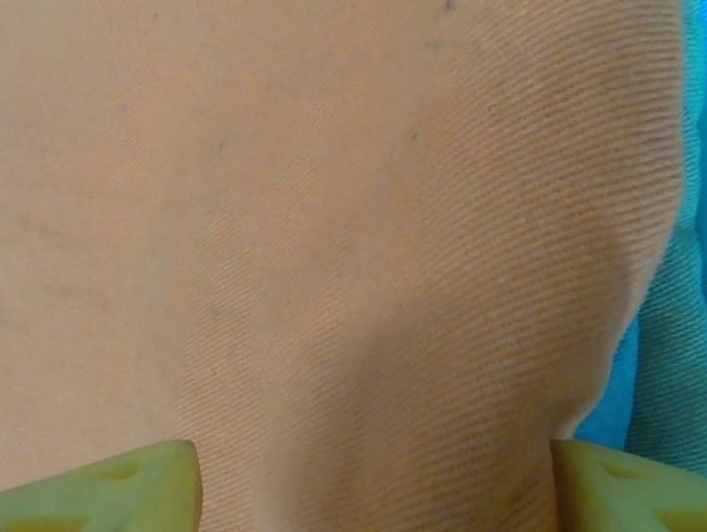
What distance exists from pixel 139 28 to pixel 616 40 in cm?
14.1

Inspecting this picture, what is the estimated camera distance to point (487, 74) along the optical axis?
0.294ft

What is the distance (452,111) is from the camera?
9.4 cm

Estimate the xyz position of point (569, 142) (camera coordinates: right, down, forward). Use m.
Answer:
(0.030, -0.017, 0.083)

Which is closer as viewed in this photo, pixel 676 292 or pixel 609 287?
pixel 609 287

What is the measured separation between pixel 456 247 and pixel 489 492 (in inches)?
1.35

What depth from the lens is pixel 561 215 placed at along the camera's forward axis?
0.083m

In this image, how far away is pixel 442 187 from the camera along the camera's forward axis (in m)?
0.093

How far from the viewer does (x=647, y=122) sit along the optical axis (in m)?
0.081

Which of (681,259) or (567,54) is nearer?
(567,54)

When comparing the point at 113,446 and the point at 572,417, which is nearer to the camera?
the point at 572,417

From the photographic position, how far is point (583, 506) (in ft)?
0.257

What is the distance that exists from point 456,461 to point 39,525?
0.173ft

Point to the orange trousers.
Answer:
(307, 175)

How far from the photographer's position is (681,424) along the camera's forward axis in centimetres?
10.4

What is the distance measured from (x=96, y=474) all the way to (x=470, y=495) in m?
0.050

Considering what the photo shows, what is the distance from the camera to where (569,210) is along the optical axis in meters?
0.082

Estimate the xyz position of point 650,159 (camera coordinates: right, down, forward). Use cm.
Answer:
(4.1, -1.5, 8.1)
